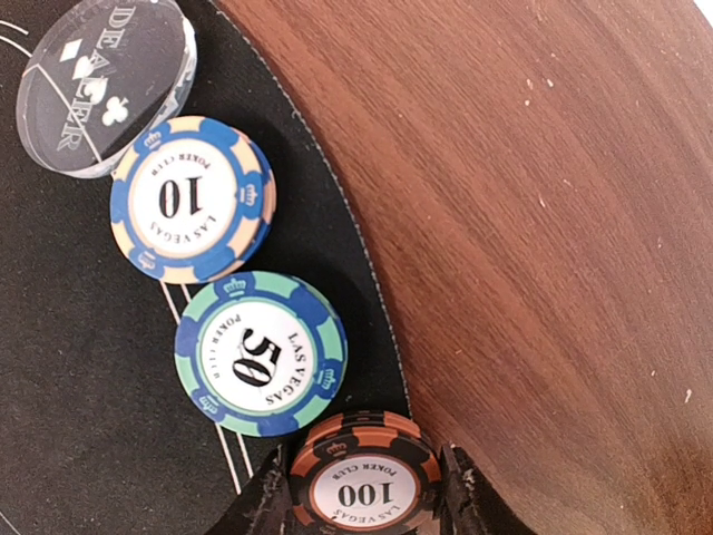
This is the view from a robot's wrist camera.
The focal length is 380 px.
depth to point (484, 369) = 10.0 cm
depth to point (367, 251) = 9.5 cm
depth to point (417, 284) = 9.7 cm
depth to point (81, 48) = 7.9 cm
